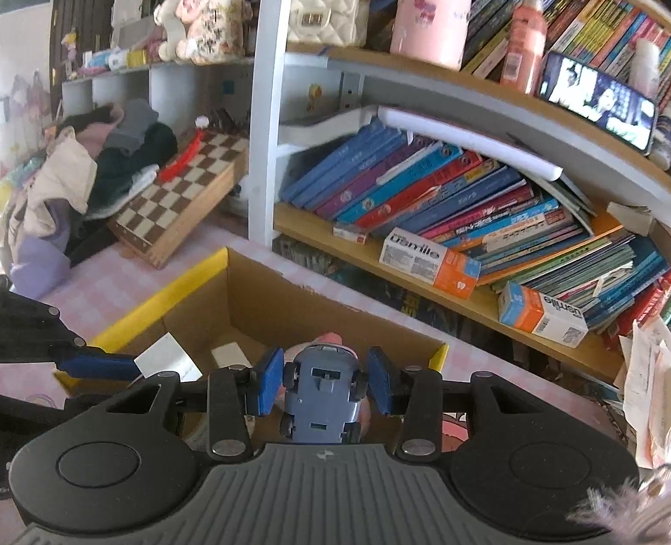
Q: What's the distance to the point at 349,388 from the camera position? (Unit: centimeters)
A: 13.8
Q: Work out how far the point at 517,194 is from the camera's viewpoint. (Unit: centimeters)
A: 38.0
Q: Along the viewing direction, how far away is the point at 547,99? (Unit: centimeters)
A: 27.0
Q: depth of the point at 335,71 relative to the point at 593,233, how much more
(Unit: centimeters)
A: 23.8
Q: Of the point at 522,511 and the point at 360,223, which lies nearer to the camera?
A: point at 522,511
Q: Judging from the image, how far is the point at 335,71 from the point at 360,223? (Unit: centimeters)
A: 33.6
